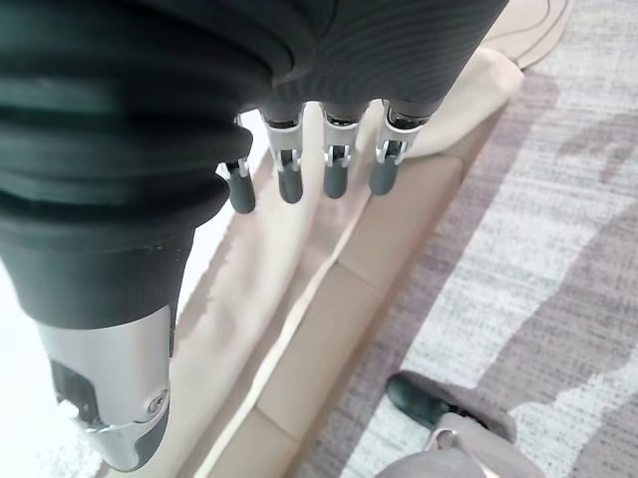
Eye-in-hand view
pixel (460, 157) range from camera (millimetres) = 405
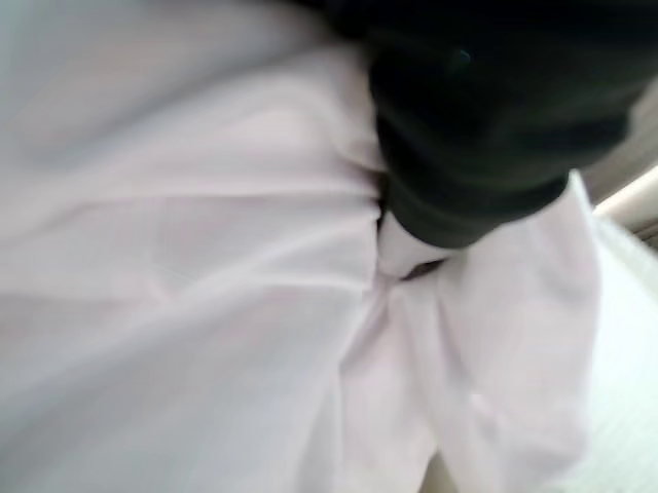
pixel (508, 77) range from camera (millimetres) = 61
